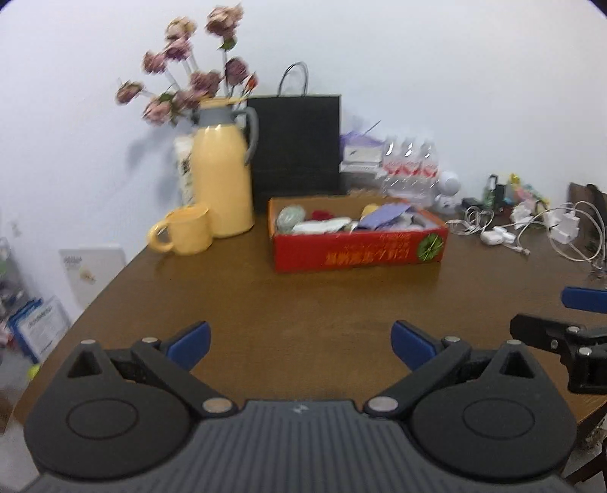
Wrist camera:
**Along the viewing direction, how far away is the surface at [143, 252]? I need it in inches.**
about 22.2 inches

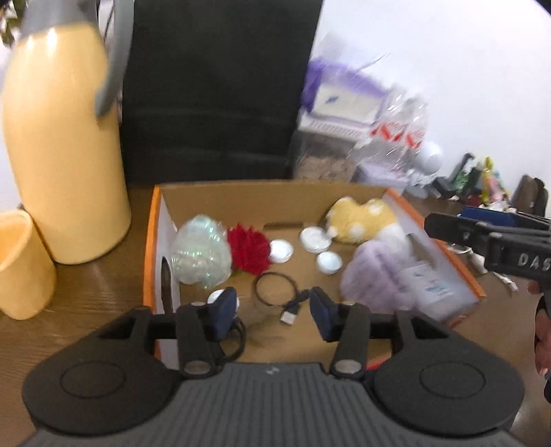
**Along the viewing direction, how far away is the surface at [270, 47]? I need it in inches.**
about 10.7 inches

